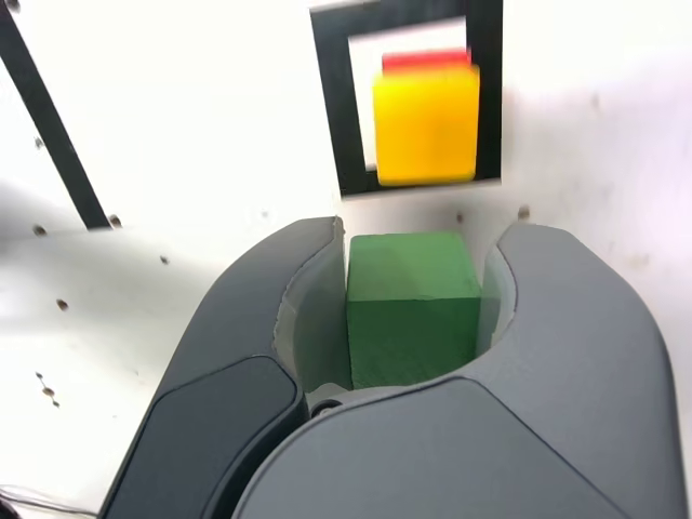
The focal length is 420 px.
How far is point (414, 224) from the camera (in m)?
0.273
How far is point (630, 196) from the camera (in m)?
0.247
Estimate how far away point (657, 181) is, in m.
0.242
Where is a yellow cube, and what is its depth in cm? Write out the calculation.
Position in the image: (426, 110)
Edges: (376, 129), (477, 123)
Size in pixels = sqrt((477 - 376)^2 + (129 - 123)^2) = 101 px
Actual size ≈ 4.1 cm
Distance from the camera = focal length * actual size / size in pixels = 420 * 4.1 / 101 = 17.0 cm
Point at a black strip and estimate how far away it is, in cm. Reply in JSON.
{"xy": [66, 167], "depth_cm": 28.2}
